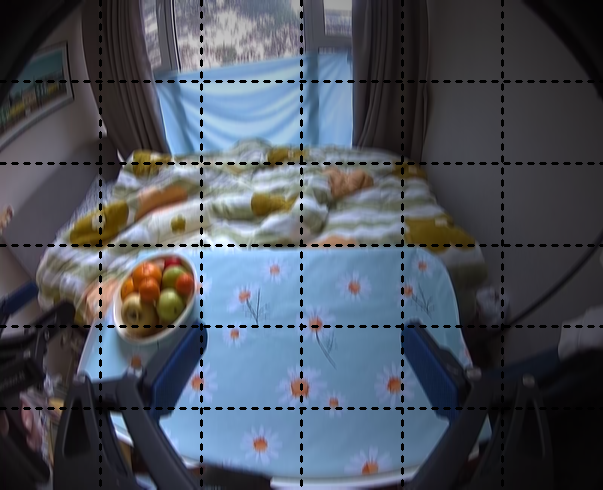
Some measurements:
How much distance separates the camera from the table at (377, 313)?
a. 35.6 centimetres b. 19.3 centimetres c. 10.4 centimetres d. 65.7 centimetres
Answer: a
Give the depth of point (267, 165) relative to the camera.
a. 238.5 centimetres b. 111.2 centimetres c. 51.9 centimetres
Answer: b
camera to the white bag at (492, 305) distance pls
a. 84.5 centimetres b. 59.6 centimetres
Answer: b
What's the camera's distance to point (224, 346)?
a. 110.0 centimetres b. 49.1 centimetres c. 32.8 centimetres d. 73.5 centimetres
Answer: c
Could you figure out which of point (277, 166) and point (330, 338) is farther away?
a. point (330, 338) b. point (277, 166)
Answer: b
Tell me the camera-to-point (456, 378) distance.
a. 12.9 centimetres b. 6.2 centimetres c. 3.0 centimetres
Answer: b
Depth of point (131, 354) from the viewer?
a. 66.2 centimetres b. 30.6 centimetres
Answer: b
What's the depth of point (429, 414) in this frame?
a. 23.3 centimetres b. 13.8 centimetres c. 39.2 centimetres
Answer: a
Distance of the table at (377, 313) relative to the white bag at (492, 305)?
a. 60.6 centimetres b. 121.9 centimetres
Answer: a
